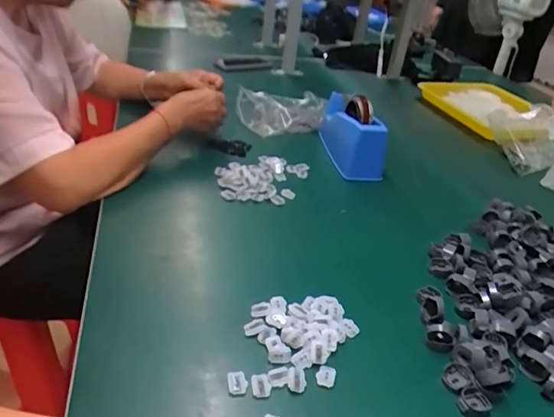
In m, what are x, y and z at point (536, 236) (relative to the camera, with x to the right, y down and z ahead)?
(0.350, 0.038, 0.607)

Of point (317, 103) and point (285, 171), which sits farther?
point (317, 103)

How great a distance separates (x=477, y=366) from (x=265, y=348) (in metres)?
0.202

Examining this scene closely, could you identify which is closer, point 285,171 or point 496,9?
point 285,171

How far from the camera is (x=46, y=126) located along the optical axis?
58.6cm

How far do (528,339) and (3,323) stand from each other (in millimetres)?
882

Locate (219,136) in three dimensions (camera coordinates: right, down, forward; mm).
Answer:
(-103, -129, 801)

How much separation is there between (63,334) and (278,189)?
829mm

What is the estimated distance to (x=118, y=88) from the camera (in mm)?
873

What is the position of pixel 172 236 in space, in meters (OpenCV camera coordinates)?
(-0.132, 0.035, 0.570)

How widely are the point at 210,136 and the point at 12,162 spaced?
12.44 inches

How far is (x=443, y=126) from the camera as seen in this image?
1177mm

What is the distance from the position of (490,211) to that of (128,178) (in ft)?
1.741

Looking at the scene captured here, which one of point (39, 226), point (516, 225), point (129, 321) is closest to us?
point (129, 321)

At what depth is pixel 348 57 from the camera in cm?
131.5

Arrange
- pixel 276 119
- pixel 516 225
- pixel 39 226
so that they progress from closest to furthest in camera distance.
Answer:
pixel 516 225, pixel 39 226, pixel 276 119

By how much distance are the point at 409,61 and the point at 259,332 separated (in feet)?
3.341

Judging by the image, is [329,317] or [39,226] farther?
[39,226]

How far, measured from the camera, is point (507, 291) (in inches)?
20.16

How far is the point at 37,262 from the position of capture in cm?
71.2

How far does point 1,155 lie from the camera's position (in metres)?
0.564

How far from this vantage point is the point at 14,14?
2.857 ft

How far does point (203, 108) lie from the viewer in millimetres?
747
